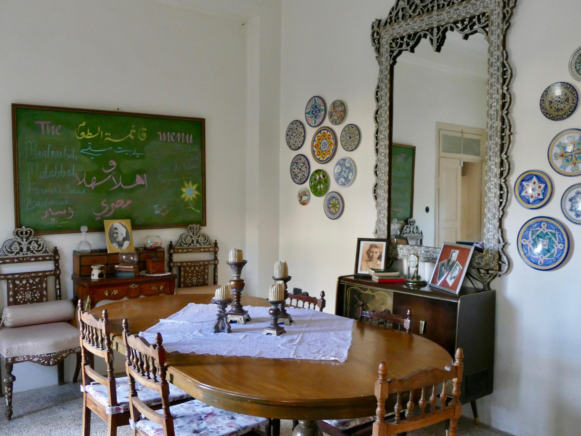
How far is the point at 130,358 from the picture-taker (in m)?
2.18

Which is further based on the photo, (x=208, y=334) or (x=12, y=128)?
(x=12, y=128)

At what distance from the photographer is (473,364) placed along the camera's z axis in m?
3.09

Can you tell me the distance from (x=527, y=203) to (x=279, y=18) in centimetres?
318

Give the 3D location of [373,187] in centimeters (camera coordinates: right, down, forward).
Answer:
(68, -25, 409)

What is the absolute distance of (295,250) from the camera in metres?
4.98

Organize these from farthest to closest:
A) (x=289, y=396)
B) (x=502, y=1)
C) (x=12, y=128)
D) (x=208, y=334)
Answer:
(x=12, y=128)
(x=502, y=1)
(x=208, y=334)
(x=289, y=396)

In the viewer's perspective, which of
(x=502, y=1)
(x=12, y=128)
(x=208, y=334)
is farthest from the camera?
(x=12, y=128)

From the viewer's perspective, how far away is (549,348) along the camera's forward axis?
301 cm

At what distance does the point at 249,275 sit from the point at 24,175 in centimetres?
226

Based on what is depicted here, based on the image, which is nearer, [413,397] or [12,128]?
[413,397]

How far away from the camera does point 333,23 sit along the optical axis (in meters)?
4.50

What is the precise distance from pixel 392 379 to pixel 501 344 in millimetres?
1919

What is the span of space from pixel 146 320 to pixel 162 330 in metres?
0.26

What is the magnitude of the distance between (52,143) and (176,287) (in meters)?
1.70

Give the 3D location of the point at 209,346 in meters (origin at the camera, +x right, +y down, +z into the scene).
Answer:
(-0.38, 0.60, 2.33)

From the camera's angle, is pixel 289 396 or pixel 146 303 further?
pixel 146 303

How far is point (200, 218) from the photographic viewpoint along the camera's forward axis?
4.94 metres

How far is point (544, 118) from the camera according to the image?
3.04 m

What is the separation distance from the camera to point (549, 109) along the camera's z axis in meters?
3.00

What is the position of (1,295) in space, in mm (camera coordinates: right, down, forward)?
(-2320, 622, 4004)

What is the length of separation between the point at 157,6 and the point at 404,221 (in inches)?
119

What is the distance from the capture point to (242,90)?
5176mm
